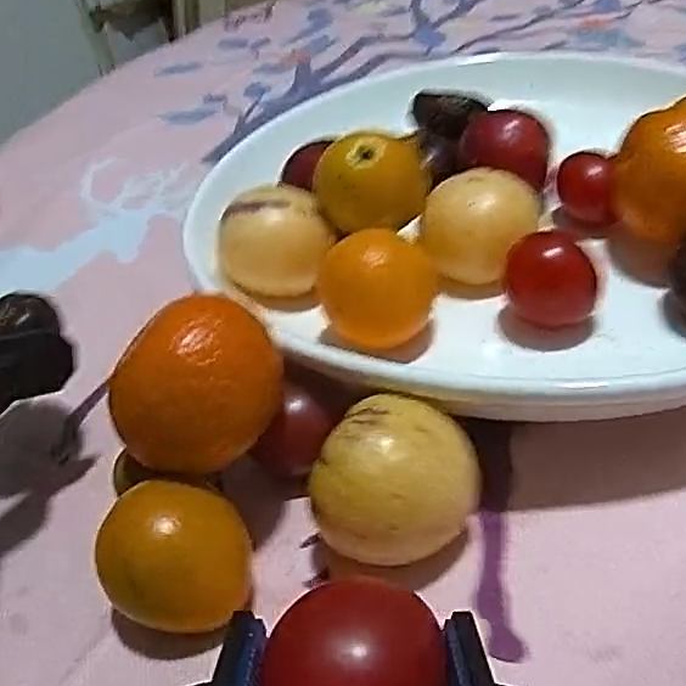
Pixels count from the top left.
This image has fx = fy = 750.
(1) Moving the red tomato at pixel column 353, row 662 and the large orange at pixel column 191, row 393 only sideways so that one eclipses the other as seen from the camera, which does the eclipsing, the large orange at pixel column 191, row 393 or the red tomato at pixel column 353, row 662?
Solution: the red tomato
(2) Starting at the middle of the photo, does the path to the white plate at pixel column 630, row 333 head towards or away from the right border?
Solution: towards
(3) Which direction, left or right as seen by the camera, moves the red tomato at pixel column 353, row 662 horizontally farther from the large orange at pixel column 191, row 393?
Solution: right
(4) A hand sweeping in sideways from the right side of the frame would come level with which one first, the large orange at pixel column 191, row 393 or the red tomato at pixel column 353, row 662?
Solution: the red tomato
(5) If someone wrongly assumed the large orange at pixel column 191, row 393 and the red tomato at pixel column 353, row 662 were equally far from the camera, would they overestimate or underestimate how big the red tomato at pixel column 353, row 662 is compared with the large orange at pixel column 191, row 393?
Solution: overestimate
